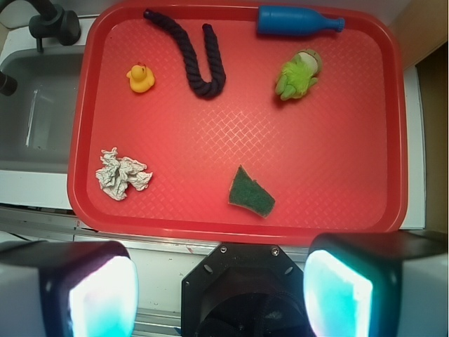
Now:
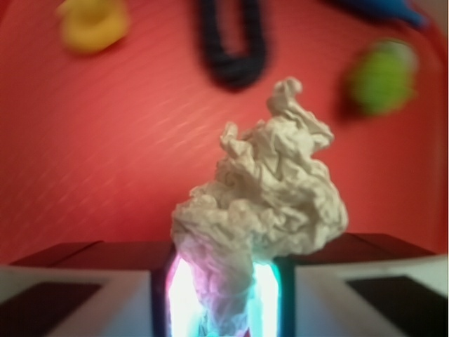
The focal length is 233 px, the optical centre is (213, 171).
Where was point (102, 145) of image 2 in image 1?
[148, 132]
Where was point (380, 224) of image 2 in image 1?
[315, 168]
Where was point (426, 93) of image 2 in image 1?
[358, 75]
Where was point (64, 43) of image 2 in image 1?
[130, 89]
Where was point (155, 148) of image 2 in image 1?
[171, 131]
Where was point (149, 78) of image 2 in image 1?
[167, 100]
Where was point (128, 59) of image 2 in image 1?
[157, 92]
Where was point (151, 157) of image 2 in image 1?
[169, 135]
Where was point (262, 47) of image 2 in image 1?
[218, 75]
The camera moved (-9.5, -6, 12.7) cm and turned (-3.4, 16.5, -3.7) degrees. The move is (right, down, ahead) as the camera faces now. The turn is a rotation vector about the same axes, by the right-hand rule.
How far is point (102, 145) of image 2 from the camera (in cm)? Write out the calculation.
In image 1: (148, 132)
Lens distortion: small
Corrected for the turn = (148, 132) rotated by (3.4, -16.5, 3.7) degrees = (69, 104)
Shift in y = 104 - 145 = -41 px
Pixels from centre = 104 - 171 = -67 px
Depth = (focal length · move down - pixels from centre · move ahead) / shift = (233 · (-6) - (-67) · 12.7) / (-41) = (-1398 - (-850.9)) / (-41) = -547.1 / (-41) = 13.3 cm
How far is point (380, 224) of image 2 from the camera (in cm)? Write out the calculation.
In image 1: (315, 168)
Lens distortion: too large to triangulate
Depth by eye ≈ 18.2 cm
